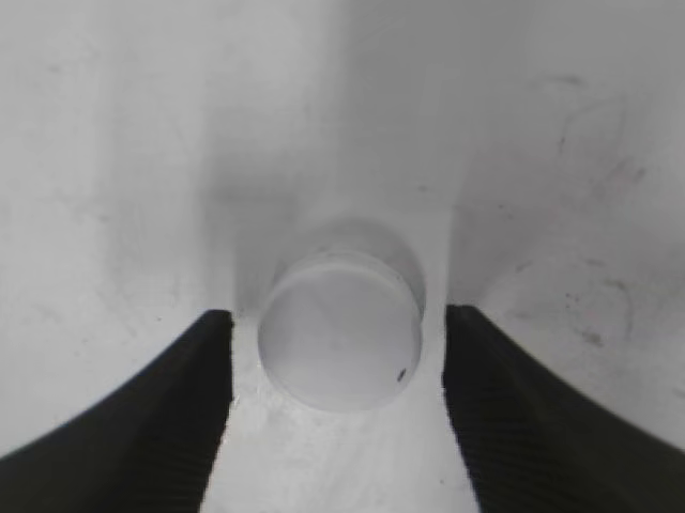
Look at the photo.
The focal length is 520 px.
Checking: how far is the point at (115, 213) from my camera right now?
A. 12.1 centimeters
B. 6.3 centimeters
A
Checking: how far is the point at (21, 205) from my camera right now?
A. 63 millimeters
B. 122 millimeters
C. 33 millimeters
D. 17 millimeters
B
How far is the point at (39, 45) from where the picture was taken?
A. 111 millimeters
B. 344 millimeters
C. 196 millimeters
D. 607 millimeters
A
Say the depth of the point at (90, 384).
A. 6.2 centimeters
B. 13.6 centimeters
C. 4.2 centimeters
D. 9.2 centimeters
B
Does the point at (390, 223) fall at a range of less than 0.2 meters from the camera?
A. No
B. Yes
B
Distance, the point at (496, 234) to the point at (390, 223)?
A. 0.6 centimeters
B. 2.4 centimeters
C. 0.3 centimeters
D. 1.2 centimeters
B
